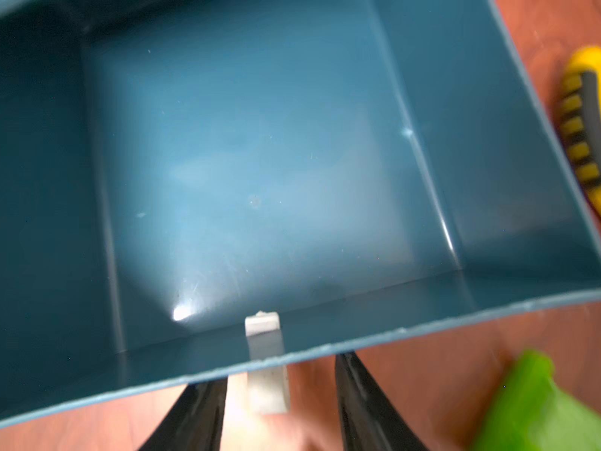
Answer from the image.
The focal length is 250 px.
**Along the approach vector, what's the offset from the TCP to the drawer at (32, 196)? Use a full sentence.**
The forward offset of the drawer at (32, 196) from the gripper's fingertips along the gripper's axis is 0.041m.

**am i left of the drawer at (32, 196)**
nope

